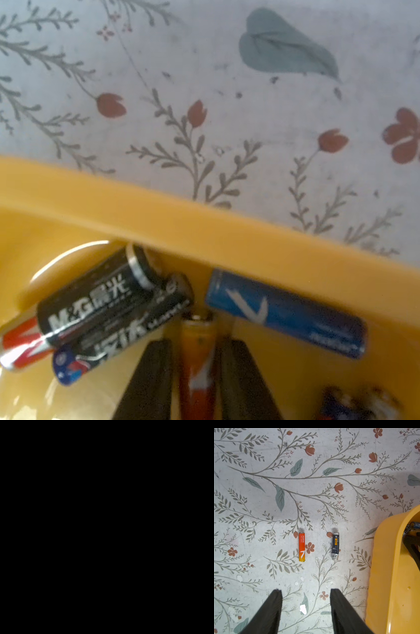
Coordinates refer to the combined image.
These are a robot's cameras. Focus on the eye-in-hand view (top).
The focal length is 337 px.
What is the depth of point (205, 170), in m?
0.11
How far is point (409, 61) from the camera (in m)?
0.10
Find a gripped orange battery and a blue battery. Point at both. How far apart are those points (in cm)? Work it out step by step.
Gripped orange battery: at (195, 376), depth ~ 8.8 cm
Blue battery: at (285, 313), depth ~ 9.1 cm
Gap in the image plane ~ 2.8 cm
Depth gap = 9.1 - 8.8 = 0.3 cm
Total distance = sqrt(gap in the image plane**2 + depth gap**2) = sqrt(2.8**2 + 0.3**2) = 2.8 cm
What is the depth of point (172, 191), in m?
0.11
